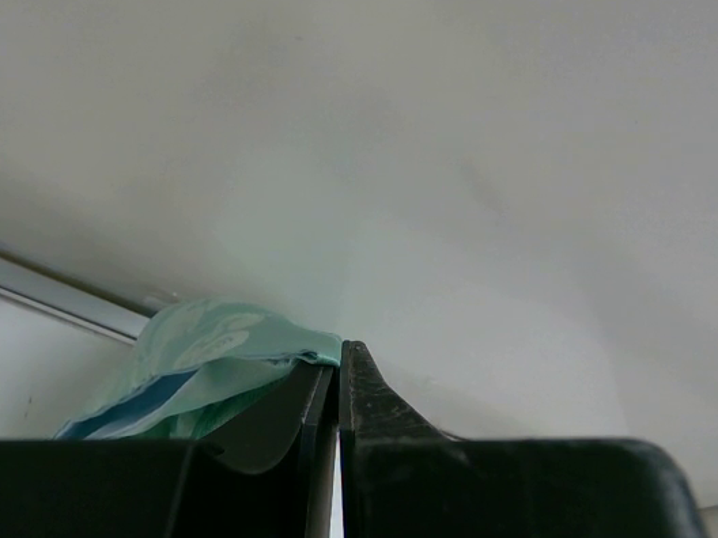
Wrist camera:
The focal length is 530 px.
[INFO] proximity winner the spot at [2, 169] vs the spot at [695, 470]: the spot at [2, 169]
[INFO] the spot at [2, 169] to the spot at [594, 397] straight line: 0.525 m
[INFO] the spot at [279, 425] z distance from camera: 0.084 m
